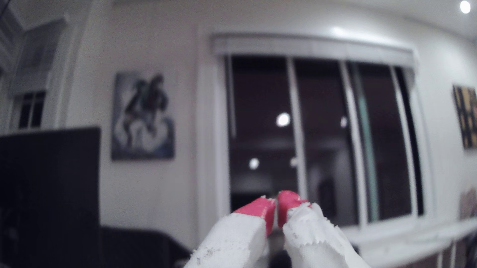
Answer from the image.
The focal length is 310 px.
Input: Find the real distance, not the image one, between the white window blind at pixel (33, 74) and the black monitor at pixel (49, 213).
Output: Around 76.4 cm, point to point.
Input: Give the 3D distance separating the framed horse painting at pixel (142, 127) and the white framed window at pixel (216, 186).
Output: About 27.6 cm.
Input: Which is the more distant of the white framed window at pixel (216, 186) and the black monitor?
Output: The farther one is the white framed window.
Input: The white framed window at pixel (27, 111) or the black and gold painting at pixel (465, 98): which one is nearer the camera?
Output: I'd say the white framed window.
